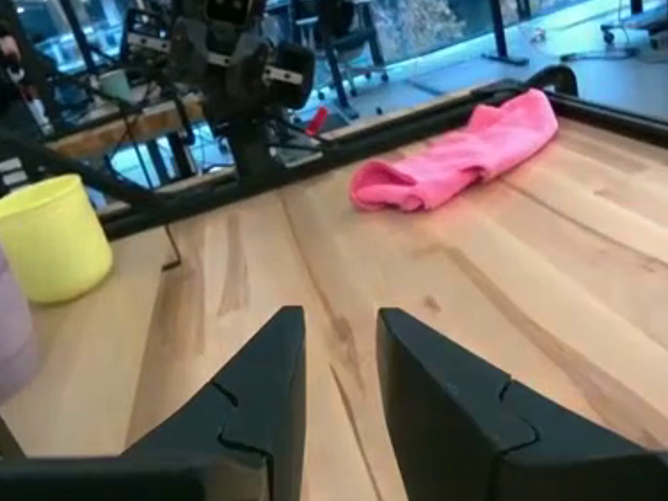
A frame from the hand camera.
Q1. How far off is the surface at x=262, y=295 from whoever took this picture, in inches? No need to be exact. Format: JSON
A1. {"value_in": 20}

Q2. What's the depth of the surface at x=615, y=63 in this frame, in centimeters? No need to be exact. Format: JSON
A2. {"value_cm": 382}

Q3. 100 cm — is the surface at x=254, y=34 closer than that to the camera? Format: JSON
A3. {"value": true}

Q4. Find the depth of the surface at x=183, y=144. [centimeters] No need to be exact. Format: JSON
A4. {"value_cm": 172}

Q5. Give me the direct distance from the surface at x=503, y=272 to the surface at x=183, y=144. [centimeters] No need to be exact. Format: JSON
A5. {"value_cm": 145}

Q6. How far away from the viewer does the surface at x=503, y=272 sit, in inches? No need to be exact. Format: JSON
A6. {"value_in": 17}

